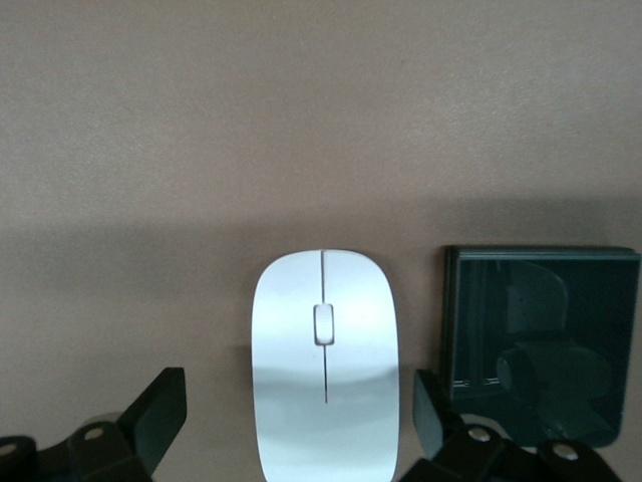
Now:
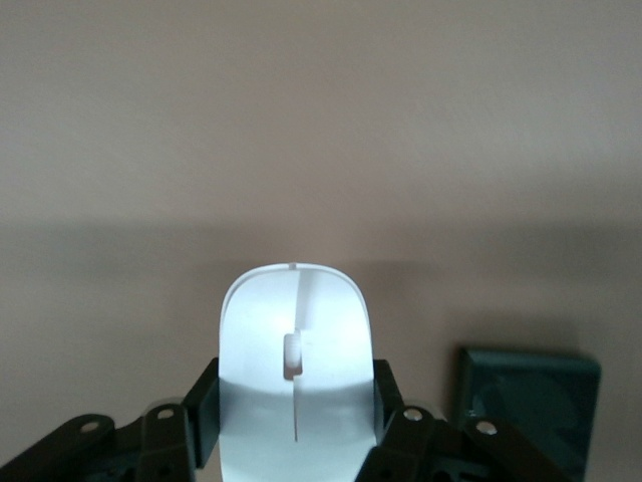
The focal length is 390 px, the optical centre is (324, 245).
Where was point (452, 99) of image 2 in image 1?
out of view
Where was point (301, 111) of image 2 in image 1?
out of view
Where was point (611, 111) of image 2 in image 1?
out of view
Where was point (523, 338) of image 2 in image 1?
[528, 228]
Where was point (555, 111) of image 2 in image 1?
out of view
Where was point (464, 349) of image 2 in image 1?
[450, 247]
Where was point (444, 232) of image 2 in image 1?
[411, 88]
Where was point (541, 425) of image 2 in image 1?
[559, 338]
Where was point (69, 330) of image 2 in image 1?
out of view
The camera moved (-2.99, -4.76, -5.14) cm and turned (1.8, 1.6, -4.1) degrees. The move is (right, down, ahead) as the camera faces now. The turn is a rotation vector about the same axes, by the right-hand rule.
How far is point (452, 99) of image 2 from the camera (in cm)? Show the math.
Match in image 1: out of view, so can't triangulate
Depth by eye ≈ 20.0 cm
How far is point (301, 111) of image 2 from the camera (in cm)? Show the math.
Match in image 1: out of view, so can't triangulate
Depth by eye ≈ 20.0 cm
